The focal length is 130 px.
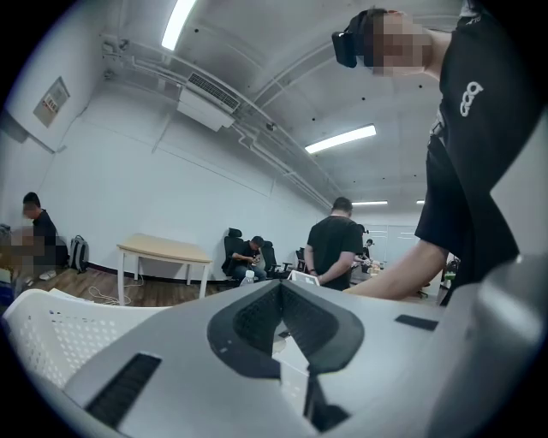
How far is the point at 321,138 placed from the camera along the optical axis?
281.4 cm

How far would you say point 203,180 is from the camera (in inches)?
85.03

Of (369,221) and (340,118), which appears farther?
(369,221)

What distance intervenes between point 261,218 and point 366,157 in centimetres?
335.1

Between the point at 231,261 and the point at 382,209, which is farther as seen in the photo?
the point at 382,209

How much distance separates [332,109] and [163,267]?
13.759 ft

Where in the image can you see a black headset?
(346, 41)

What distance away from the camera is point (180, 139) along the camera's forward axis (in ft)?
5.859

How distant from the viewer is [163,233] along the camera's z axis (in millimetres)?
1731

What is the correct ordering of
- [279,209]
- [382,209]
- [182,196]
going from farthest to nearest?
[382,209] > [279,209] > [182,196]

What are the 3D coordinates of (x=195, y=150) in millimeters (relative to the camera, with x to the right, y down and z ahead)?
(-1508, -1264, 2008)

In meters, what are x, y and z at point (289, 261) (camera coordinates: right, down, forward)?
(0.390, 1.329, 3.843)

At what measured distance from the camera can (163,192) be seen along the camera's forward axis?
170.8 cm

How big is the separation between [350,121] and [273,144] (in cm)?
185.5

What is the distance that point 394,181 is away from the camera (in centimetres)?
359.9

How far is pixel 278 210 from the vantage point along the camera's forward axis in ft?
11.482

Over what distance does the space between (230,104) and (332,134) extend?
229.7 centimetres

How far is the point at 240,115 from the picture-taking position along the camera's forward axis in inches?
79.14
